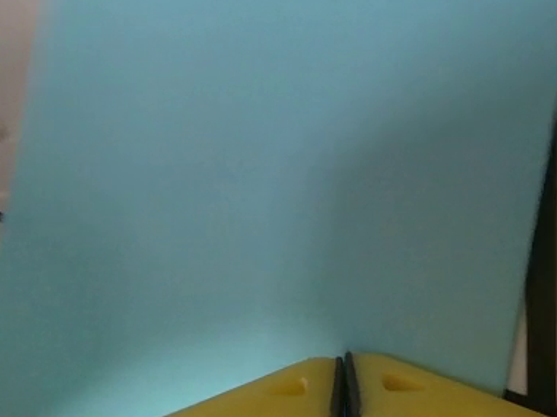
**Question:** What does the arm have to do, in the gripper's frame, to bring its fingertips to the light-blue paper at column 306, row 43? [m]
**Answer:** Move 0.006 metres left, 0.052 metres up and 0.016 metres forward.

